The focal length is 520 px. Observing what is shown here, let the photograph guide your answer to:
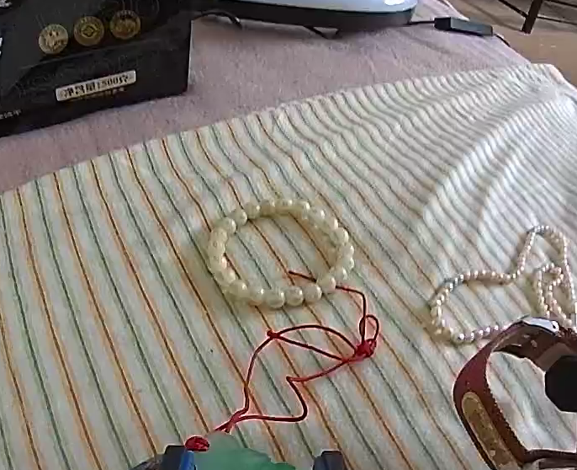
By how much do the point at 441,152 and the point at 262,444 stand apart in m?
0.20

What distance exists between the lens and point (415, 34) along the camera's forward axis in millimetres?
438

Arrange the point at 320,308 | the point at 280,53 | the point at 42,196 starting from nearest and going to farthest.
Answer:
the point at 320,308, the point at 42,196, the point at 280,53

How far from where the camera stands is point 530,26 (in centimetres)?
158.9

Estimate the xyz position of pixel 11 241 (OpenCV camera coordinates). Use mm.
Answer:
(-120, -1, 205)

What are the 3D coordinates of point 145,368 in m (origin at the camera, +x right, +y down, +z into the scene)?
(-0.050, 0.046, 0.172)

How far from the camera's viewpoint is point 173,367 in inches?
6.87

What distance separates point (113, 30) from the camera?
260 millimetres

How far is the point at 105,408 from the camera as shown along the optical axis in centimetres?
15.9

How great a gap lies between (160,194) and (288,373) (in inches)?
4.15

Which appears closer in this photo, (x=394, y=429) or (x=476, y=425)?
(x=476, y=425)

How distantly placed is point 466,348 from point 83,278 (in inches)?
6.18

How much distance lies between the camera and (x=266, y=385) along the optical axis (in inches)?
6.89

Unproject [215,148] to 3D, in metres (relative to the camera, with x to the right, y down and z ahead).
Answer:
(-0.037, -0.045, 0.265)

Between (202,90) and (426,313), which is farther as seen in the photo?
(202,90)

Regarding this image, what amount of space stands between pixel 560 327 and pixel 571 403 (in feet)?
0.09

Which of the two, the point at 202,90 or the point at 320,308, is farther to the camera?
the point at 202,90

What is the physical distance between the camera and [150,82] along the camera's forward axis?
0.29 m

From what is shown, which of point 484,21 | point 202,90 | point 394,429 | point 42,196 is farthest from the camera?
point 484,21

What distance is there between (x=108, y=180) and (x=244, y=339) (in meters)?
0.11

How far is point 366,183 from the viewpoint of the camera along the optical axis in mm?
259

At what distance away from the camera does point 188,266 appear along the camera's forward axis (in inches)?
8.20

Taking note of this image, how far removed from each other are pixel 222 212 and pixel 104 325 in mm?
76
